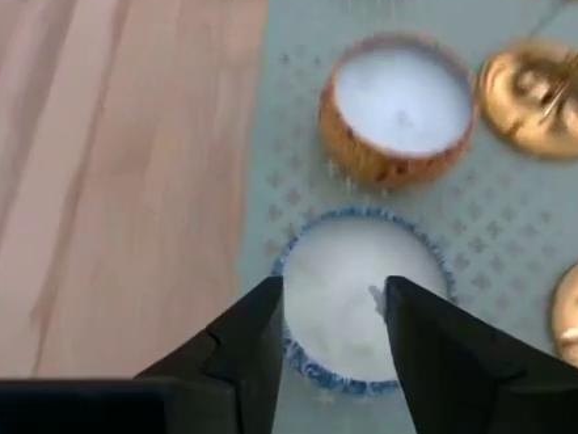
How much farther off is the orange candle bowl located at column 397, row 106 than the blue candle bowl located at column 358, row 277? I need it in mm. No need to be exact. 28 millimeters.
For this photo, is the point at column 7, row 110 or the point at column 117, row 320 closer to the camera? The point at column 117, row 320.
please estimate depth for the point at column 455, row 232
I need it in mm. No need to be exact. 183 millimeters.
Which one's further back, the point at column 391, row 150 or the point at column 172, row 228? The point at column 172, row 228.
